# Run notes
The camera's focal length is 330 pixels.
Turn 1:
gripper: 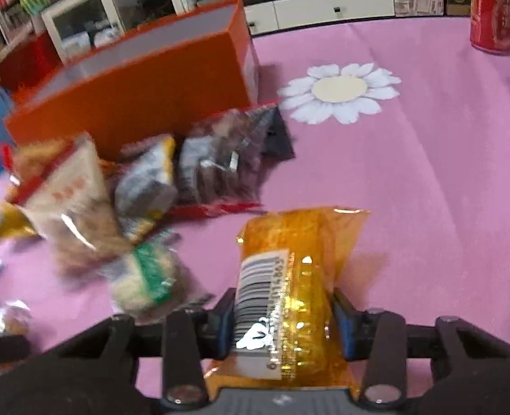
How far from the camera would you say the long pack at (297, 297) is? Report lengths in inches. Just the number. 4.5
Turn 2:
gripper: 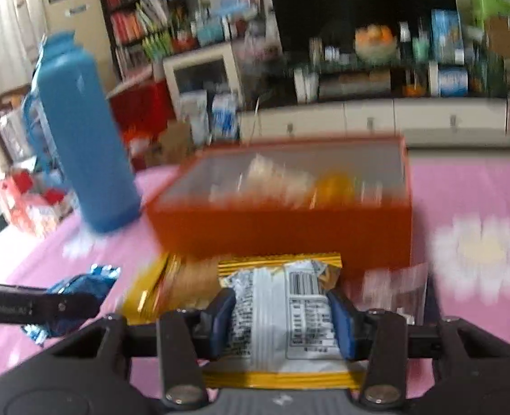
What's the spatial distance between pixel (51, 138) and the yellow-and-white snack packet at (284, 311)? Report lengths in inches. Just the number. 21.9
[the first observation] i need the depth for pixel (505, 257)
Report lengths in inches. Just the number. 6.4
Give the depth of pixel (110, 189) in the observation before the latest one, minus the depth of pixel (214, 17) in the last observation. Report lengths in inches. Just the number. -63.5
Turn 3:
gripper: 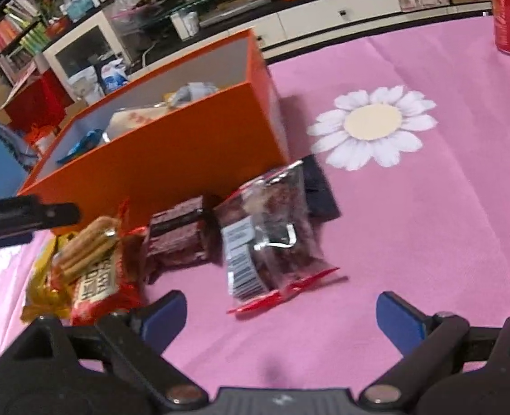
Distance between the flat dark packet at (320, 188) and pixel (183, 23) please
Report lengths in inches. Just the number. 59.6
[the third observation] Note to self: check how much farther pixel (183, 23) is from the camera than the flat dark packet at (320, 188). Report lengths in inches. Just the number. 46.1
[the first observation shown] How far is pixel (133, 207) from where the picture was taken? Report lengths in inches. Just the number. 9.6
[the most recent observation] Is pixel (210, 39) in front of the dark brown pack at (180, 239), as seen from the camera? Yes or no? no
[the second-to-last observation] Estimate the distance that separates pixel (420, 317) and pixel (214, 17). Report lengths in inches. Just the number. 84.1
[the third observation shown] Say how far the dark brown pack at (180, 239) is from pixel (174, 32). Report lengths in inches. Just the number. 65.3
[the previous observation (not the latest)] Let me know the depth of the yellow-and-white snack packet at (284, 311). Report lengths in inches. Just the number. 4.6
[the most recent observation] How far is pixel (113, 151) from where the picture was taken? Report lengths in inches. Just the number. 10.6
